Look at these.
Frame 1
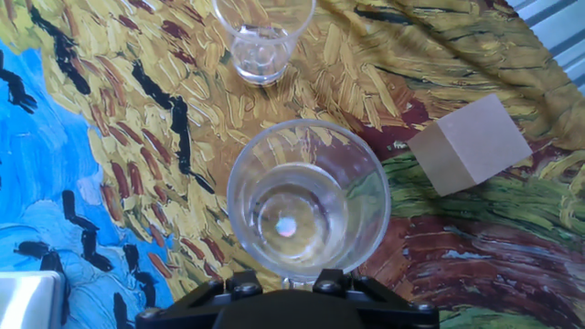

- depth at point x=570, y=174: 15.5 inches
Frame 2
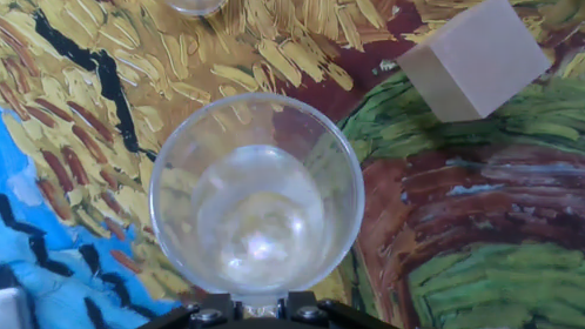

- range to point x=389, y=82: 15.4 inches
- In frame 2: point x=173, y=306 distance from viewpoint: 14.5 inches
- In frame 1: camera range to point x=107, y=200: 13.1 inches
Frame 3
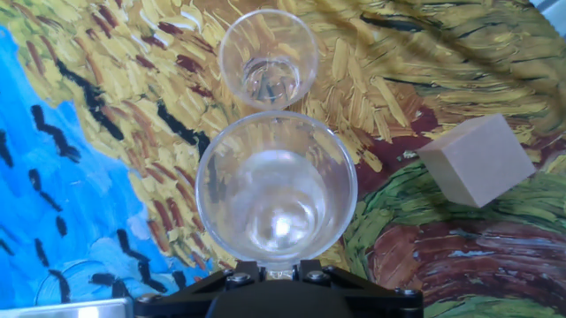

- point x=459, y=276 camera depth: 15.4 inches
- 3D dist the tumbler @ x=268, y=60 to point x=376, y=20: 4.4 inches
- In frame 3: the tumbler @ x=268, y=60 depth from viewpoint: 15.3 inches
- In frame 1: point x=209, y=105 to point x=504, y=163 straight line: 9.8 inches
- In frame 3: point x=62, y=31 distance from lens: 15.2 inches
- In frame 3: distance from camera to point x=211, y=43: 15.4 inches
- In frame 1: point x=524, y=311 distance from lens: 14.0 inches
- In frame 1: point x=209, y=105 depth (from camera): 14.4 inches
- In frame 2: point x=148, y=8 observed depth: 14.3 inches
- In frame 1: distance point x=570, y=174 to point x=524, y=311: 5.4 inches
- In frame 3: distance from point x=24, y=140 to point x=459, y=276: 17.3 inches
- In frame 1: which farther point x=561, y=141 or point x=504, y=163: Point x=561, y=141
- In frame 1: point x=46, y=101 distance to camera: 13.7 inches
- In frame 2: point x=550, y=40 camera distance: 16.1 inches
